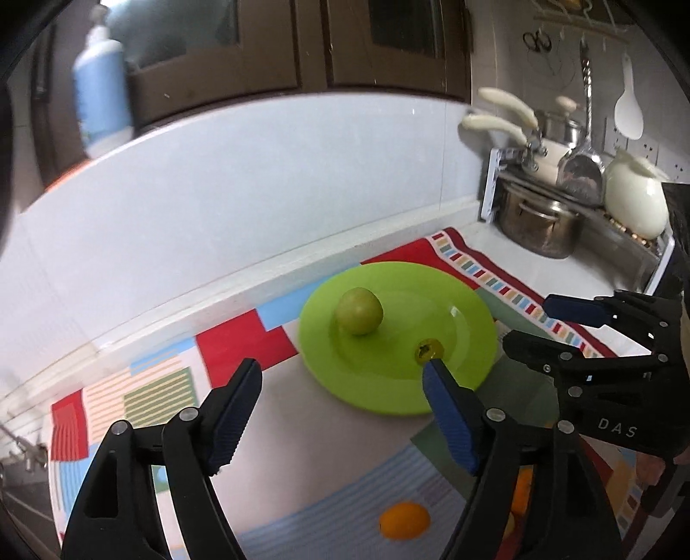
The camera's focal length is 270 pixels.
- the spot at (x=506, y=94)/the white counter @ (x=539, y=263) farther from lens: white counter @ (x=539, y=263)
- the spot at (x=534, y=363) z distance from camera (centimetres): 11.4
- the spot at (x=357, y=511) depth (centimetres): 15.3
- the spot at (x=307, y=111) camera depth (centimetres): 24.1
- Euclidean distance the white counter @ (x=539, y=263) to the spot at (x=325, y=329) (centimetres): 40.7
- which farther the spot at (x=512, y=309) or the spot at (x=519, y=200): spot at (x=519, y=200)
